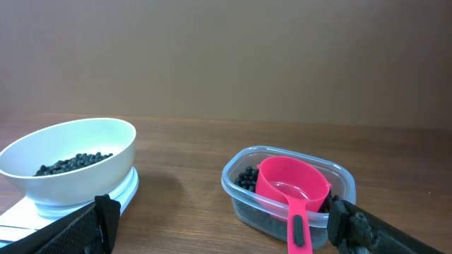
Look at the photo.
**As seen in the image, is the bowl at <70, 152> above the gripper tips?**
Yes.

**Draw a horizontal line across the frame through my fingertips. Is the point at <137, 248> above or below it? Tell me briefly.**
The point at <137, 248> appears below the fingertips in the frame.

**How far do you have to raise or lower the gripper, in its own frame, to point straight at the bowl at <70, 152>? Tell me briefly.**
It's 12.7 centimeters down.

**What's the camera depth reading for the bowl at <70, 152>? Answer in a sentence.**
The photo places the bowl at <70, 152> at a depth of 38.2 centimeters.

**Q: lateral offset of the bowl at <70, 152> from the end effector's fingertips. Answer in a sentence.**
The arm's lateral step to align the jaws with the bowl at <70, 152> is 25.8 centimeters to the left.

